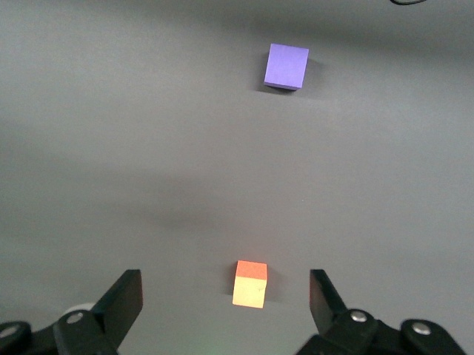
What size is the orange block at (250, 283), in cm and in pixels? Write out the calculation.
Real size ≈ 8.5 cm
Edges: (247, 306), (253, 262)
Apparent size = √((253 − 247)² + (306 − 262)²) = 44 px
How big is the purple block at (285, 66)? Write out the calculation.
Real size ≈ 6.2 cm
Edges: (267, 64), (305, 70)
Apparent size = √((305 − 267)² + (70 − 64)²) = 38 px
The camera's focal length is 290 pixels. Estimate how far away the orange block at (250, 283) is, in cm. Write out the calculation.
Depth = focal length × real size / apparent size = 290 × 8.5 / 44 = 56.0 cm
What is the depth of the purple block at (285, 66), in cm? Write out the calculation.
Depth = focal length × real size / apparent size = 290 × 6.2 / 38 = 47.3 cm
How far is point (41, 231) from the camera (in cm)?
62.2
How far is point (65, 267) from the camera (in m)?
0.64
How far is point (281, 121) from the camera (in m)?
0.54
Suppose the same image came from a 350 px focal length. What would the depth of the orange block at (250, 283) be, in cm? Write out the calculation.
Depth = focal length × real size / apparent size = 350 × 8.5 / 44 = 67.6 cm
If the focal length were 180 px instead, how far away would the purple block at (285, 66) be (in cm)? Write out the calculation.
Depth = focal length × real size / apparent size = 180 × 6.2 / 38 = 29.4 cm
